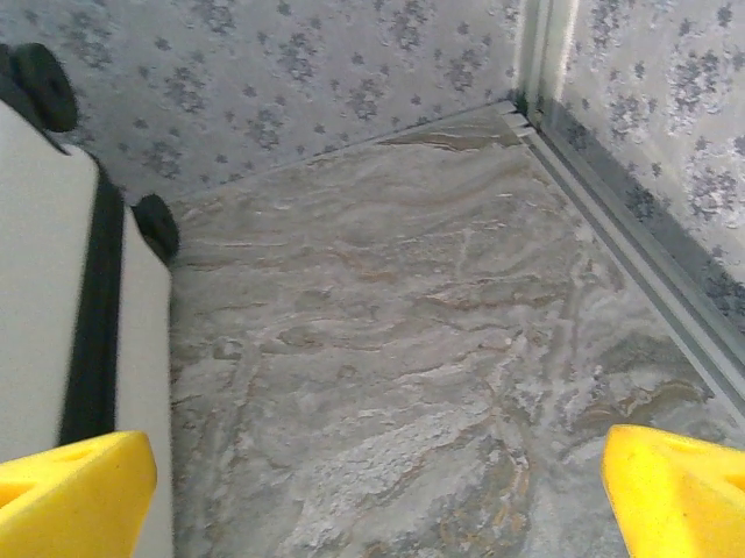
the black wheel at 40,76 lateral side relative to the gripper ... left
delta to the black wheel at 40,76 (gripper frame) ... left by 21.6 cm, then up by 6.7 cm, then forward by 25.1 cm
